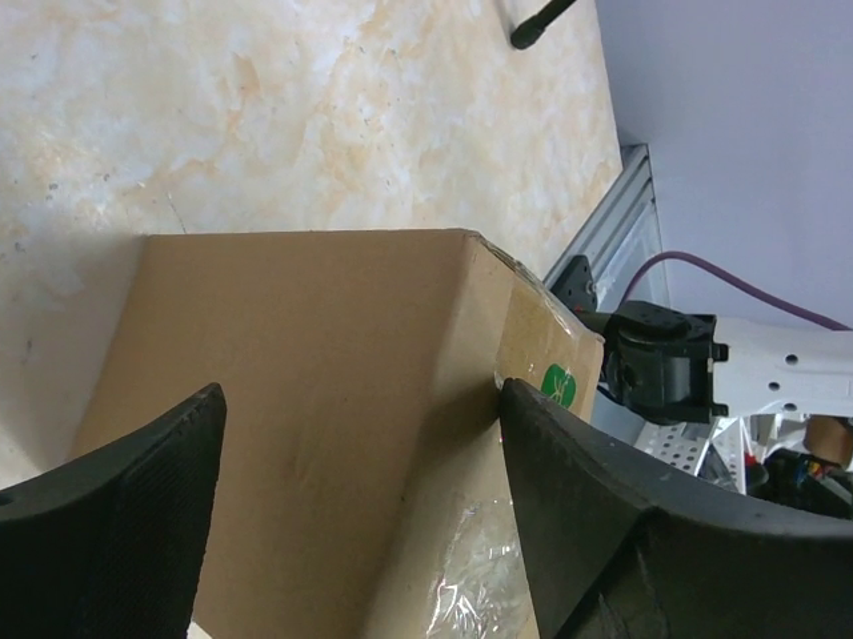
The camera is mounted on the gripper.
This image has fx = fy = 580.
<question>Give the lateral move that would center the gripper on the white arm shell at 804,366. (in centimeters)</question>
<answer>Estimate: 29.7 cm right.</answer>
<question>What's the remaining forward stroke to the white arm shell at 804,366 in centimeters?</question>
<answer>14.4 cm ahead.</answer>
